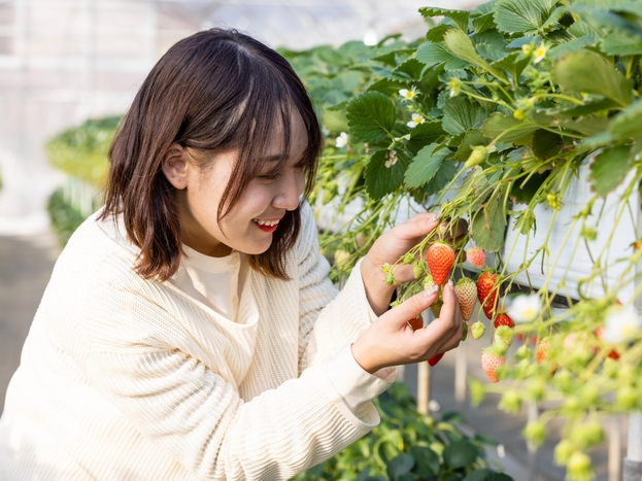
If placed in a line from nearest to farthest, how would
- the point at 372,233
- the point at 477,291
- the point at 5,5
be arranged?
1. the point at 477,291
2. the point at 372,233
3. the point at 5,5

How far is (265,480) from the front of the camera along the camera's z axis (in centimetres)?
106

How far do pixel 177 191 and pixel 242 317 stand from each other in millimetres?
240

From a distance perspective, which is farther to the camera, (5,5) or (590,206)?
(5,5)

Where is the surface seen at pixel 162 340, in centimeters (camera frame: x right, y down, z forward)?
(-21, 14, 105)

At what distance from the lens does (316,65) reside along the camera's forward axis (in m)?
2.09

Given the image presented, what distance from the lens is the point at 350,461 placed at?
218 cm

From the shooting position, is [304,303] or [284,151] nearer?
[284,151]

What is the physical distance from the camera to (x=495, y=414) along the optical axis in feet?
13.9

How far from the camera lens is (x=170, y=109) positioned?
104cm

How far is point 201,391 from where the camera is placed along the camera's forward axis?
3.40ft

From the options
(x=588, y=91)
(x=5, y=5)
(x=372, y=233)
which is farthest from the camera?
(x=5, y=5)

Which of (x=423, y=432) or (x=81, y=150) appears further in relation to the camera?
(x=81, y=150)

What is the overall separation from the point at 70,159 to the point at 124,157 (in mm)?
10381

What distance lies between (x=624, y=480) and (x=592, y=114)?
0.42 meters

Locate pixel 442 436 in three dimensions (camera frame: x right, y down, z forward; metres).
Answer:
(0.39, 0.63, 2.52)

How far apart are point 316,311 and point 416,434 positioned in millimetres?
1113

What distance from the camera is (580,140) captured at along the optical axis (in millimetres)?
741

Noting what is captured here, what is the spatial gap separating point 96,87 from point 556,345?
59.4 feet

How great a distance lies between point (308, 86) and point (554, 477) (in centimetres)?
215

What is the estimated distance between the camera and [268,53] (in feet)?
3.61

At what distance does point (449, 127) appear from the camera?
34.6 inches

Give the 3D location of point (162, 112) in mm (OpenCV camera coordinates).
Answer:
(-215, -173, 1054)
